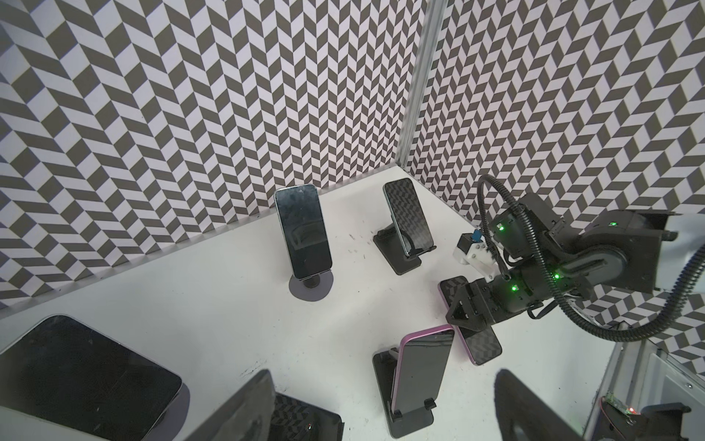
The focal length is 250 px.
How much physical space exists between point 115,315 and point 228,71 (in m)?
0.413

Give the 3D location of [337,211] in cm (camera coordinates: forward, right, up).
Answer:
(63.3, -10.8, 7.0)

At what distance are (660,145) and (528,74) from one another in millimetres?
265

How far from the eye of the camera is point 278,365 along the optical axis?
0.392 metres

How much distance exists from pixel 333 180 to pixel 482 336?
53.4 centimetres

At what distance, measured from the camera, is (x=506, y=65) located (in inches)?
21.69

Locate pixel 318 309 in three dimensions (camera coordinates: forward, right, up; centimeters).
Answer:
(46.1, -11.6, -12.0)

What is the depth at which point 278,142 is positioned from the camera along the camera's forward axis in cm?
54.1

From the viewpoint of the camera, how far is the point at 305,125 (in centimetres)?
56.1

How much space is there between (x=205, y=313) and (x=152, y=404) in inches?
6.06

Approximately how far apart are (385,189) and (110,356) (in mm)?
428

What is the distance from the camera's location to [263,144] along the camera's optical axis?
52.3 centimetres

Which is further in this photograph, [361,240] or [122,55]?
[361,240]

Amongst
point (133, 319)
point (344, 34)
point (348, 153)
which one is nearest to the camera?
point (133, 319)

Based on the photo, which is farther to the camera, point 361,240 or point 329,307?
point 361,240

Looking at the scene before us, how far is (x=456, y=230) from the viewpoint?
66.4 cm

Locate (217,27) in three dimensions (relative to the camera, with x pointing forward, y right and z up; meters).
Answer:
(0.370, -0.245, 0.299)

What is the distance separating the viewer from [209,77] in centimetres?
39.7

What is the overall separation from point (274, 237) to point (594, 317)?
78.6 cm

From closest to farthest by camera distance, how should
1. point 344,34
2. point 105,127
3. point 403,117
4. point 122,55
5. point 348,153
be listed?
point 122,55, point 105,127, point 344,34, point 348,153, point 403,117

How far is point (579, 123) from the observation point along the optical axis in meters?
0.504

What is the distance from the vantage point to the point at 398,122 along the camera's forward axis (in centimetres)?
76.5
